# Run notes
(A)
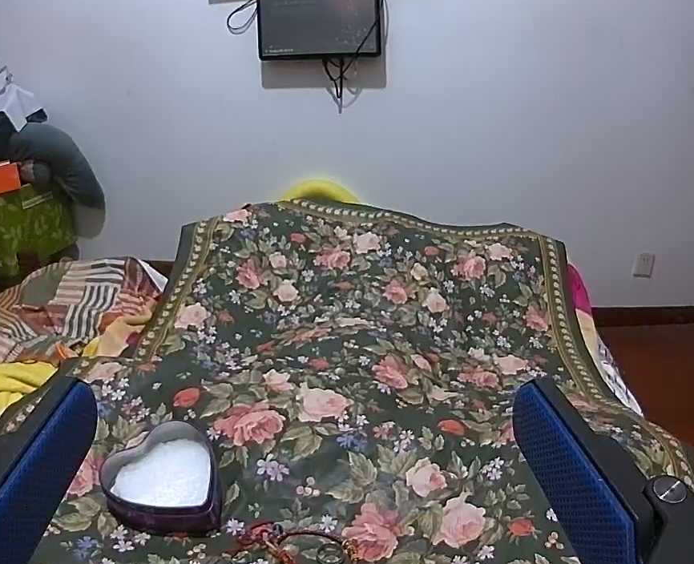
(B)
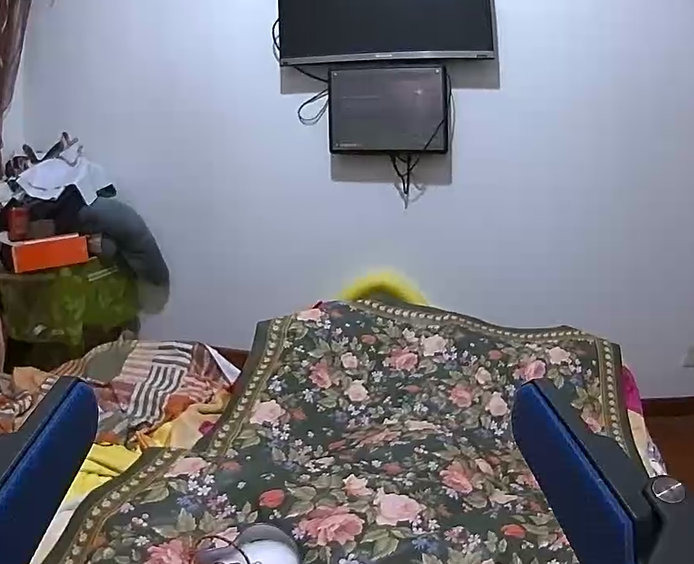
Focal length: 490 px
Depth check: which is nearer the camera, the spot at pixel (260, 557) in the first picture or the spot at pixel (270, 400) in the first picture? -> the spot at pixel (260, 557) in the first picture
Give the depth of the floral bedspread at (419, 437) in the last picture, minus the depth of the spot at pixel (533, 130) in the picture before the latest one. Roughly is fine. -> -3 ft
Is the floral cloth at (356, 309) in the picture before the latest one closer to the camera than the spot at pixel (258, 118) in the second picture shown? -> yes
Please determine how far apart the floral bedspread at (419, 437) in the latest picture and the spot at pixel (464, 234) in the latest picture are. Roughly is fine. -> approx. 4 ft
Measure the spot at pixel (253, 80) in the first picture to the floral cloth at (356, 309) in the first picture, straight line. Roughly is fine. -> approx. 4 ft
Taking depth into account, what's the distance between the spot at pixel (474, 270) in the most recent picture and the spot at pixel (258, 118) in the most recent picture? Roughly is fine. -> approx. 3 ft
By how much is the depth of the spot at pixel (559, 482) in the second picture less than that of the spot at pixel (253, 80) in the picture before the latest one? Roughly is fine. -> 5 ft
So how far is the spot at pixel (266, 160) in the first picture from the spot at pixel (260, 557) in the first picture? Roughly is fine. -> approx. 5 ft
